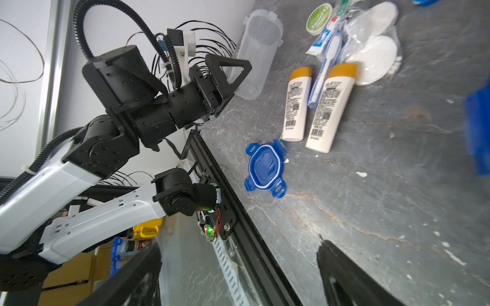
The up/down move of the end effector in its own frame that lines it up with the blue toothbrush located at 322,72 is 73 millimetres up.
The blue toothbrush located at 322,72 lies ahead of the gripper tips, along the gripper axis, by 231 millimetres.
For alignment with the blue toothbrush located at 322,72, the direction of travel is right.
